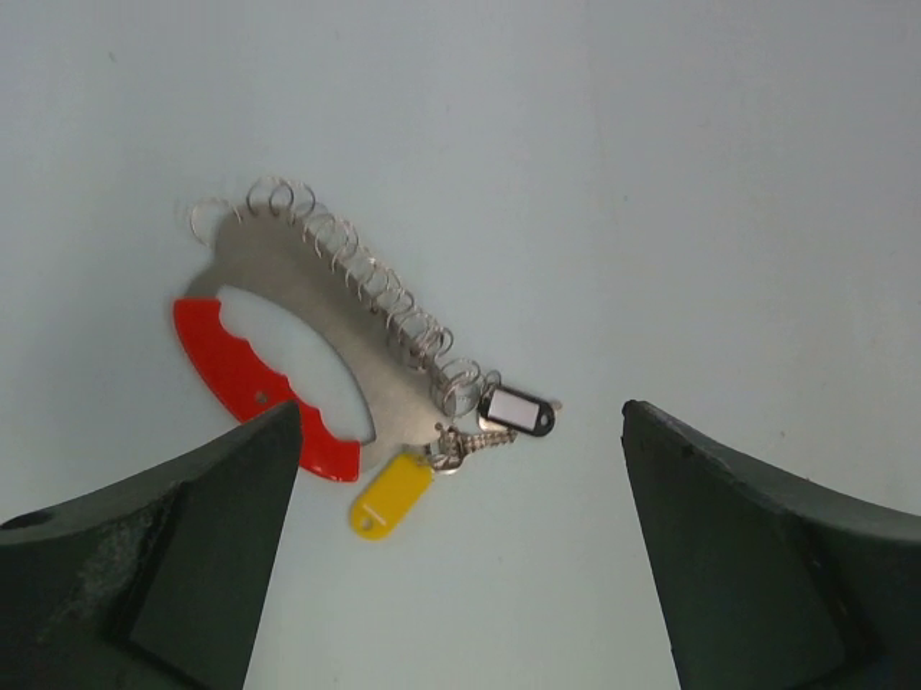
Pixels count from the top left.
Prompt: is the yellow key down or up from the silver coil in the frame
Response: down

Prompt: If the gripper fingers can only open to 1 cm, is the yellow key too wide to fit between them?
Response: Yes.

